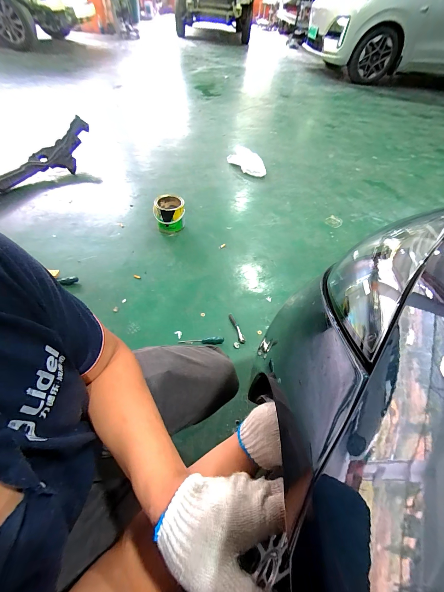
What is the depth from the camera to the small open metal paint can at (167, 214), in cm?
135.4
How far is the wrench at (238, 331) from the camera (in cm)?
100.9
